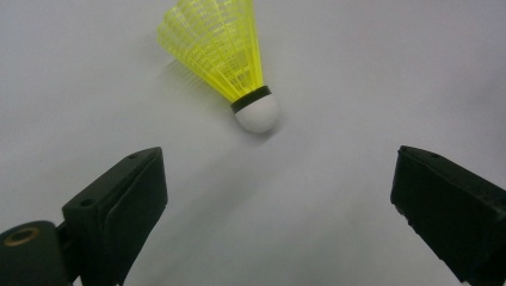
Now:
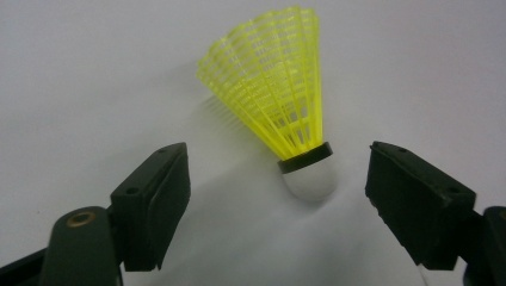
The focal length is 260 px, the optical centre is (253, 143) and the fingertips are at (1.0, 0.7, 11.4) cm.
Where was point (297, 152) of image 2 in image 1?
[242, 94]
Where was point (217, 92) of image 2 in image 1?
[176, 53]
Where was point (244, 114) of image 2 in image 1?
[199, 69]
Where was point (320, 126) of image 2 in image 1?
[259, 73]
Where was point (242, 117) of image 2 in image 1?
[198, 72]
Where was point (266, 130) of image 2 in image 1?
[218, 80]
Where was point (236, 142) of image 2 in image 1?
[197, 95]
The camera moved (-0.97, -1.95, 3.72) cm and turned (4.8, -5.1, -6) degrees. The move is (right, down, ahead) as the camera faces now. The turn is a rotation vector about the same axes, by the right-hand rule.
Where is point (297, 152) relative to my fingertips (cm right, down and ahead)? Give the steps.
Same point in image 1: (242, 94)
Lens distortion: small
Corrected for the turn = (242, 94) rotated by (-4.8, 5.1, 6) degrees = (269, 117)
Shift in y = 117 - 152 = -35 px
Pixels from centre = 117 - 143 = -26 px
Depth = (focal length · move down - pixels from centre · move ahead) / shift = (260 · (-1.95) - (-26) · 3.72) / (-35) = (-507 - (-96.72)) / (-35) = -410.28 / (-35) = 11.7 cm
Right of the camera = (x - centre x) · depth / focal length = (297 - 253) · 11.7 / 260 = 2.0 cm
Down from the camera = (y - centre y) · depth / focal length = (152 - 143) · 11.7 / 260 = 0.4 cm
Offset = (right, down, depth) - fingertips = (2.0, 0.4, 11.7) - (1.0, 0.7, 11.4) = (1.0, -0.3, 0.3) cm
Would the fingertips close on that exact spot? yes
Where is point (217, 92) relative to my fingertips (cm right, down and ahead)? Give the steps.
Same point in image 1: (176, 53)
Lens distortion: small
Corrected for the turn = (176, 53) rotated by (-4.8, 5.1, 6) degrees = (210, 72)
Shift in y = 72 - 92 = -20 px
Pixels from centre = 72 - 143 = -71 px
Depth = (focal length · move down - pixels from centre · move ahead) / shift = (260 · (-1.95) - (-71) · 3.72) / (-20) = (-507 - (-264.12)) / (-20) = -242.88 / (-20) = 12.1 cm
Right of the camera = (x - centre x) · depth / focal length = (217 - 253) · 12.1 / 260 = -1.7 cm
Down from the camera = (y - centre y) · depth / focal length = (92 - 143) · 12.1 / 260 = -2.4 cm
Offset = (right, down, depth) - fingertips = (-1.7, -2.4, 12.1) - (1.0, 0.7, 11.4) = (-2.7, -3.1, 0.7) cm
Would the fingertips close on that exact spot? no
